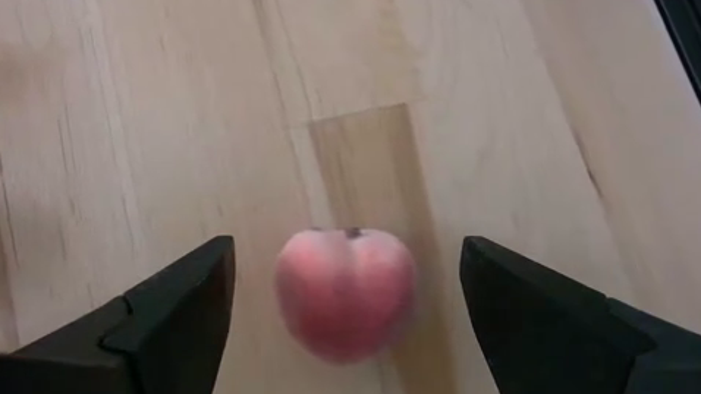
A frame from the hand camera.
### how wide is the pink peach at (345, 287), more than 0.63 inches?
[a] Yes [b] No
[a]

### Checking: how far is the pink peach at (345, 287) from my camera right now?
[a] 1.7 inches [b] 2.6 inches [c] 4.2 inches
[c]

